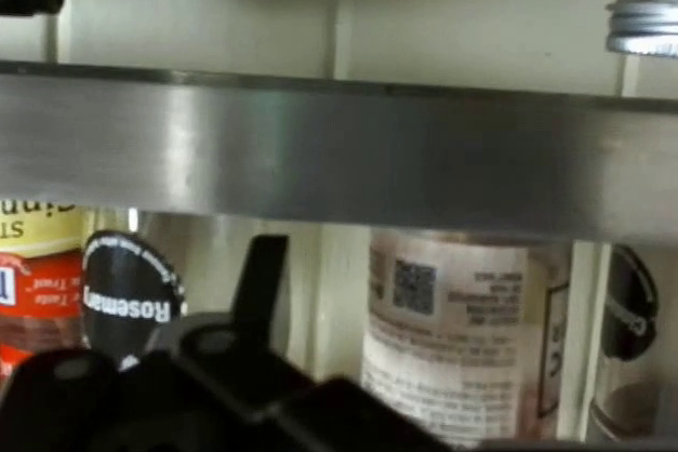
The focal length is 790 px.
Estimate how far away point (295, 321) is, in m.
0.24
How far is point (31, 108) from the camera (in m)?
0.15
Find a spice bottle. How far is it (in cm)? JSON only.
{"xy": [457, 347], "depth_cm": 15.6}
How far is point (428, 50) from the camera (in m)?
0.23
